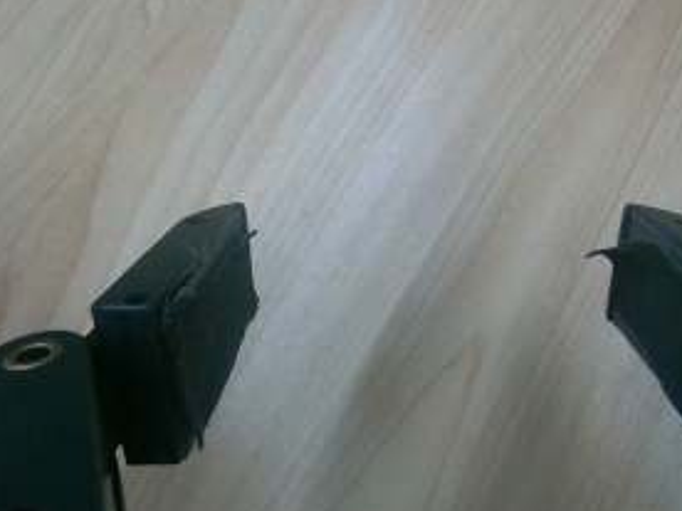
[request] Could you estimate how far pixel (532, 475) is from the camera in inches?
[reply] 4.5
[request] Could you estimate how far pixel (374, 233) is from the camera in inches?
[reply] 5.7
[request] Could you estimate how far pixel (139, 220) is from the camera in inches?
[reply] 6.5
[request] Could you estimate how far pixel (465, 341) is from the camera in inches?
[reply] 5.1
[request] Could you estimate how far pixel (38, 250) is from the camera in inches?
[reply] 6.7
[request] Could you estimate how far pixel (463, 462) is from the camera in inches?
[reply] 4.7
